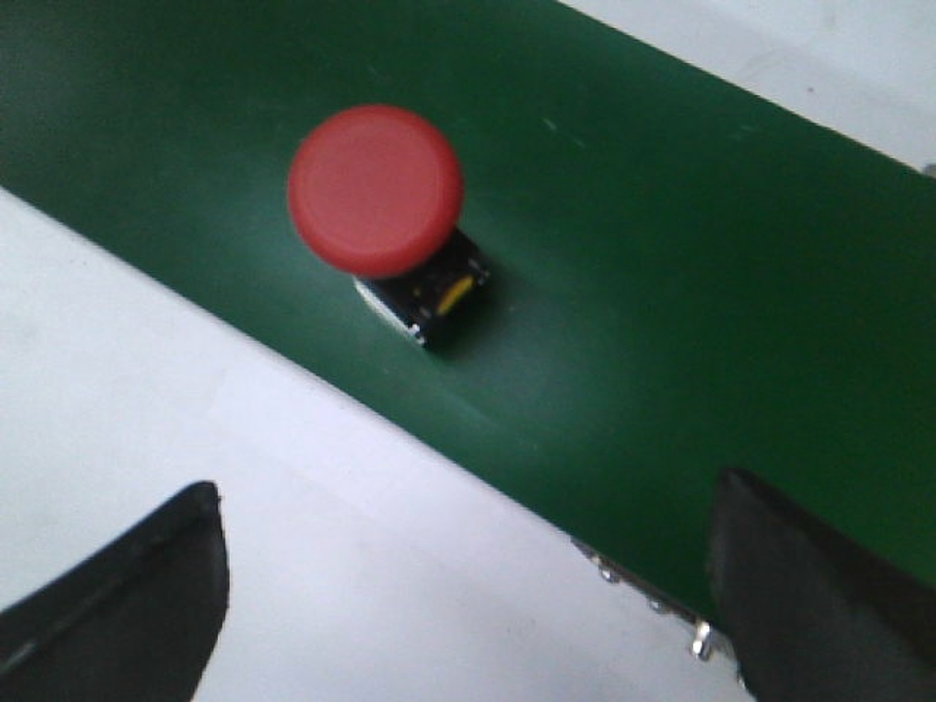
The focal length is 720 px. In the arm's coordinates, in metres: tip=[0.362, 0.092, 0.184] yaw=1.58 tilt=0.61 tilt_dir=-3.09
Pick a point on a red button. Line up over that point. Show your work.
Red button: at (375, 176)
Where the gripper would land: (495, 523)
Error right in the picture ≈ -0.022 m
Error up in the picture ≈ 0.075 m
Picture right, in the arm's axes = (cos(yaw), sin(yaw)) = (cos(1.58), sin(1.58)) = (-0.009, 1.000)
Picture up, in the arm's axes = (-sin(yaw), cos(yaw)) = (-1.000, -0.009)
Move = error right × picture right + error up × picture up = -0.022 × (-0.009, 1.000) + 0.075 × (-1.000, -0.009) = (-0.075, -0.023) m
New position = tip + move = (0.362, 0.092) + (-0.075, -0.023) = (0.287, 0.069) m
Length of the move = √((-0.075)² + (-0.023)²) = 0.078 m
Lined up to begin with (within 0.02 m)? 0.078 ≥ 0.02, so no
